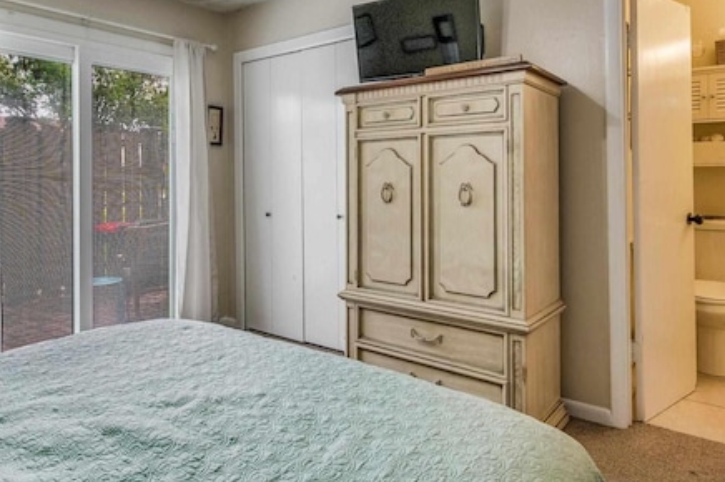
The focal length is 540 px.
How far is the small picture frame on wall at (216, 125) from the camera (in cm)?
415.8
